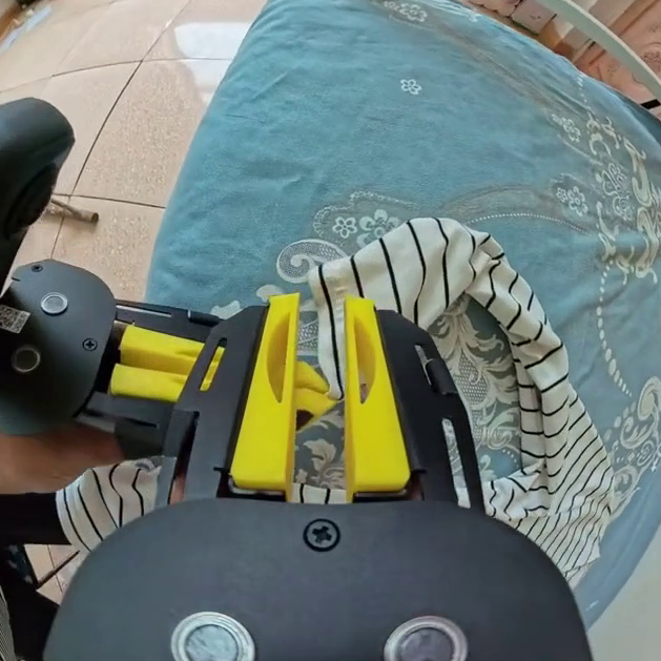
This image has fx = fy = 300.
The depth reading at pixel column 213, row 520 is 47 mm.
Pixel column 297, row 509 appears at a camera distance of 51 mm.
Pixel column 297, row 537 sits 47 mm from the camera.
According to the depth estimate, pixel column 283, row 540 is 46 mm from the camera.
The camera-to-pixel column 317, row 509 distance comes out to 51 mm.
